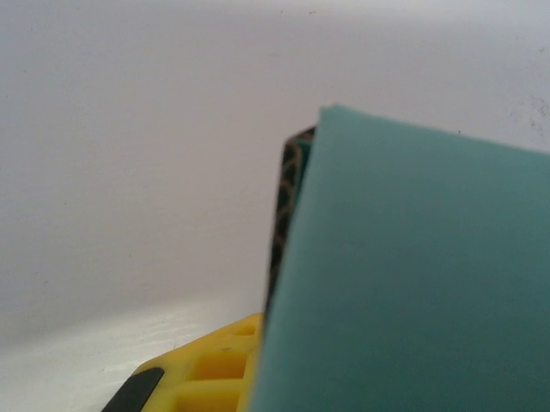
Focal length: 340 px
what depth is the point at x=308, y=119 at 0.163 meters
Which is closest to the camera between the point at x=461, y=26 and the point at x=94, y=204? the point at x=94, y=204
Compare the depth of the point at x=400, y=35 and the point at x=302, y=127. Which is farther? the point at x=400, y=35
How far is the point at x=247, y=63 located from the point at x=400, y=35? 0.095 meters
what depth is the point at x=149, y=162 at 0.138 meters
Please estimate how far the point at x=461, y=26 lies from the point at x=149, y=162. 0.203 meters
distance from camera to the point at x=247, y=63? 0.157 meters
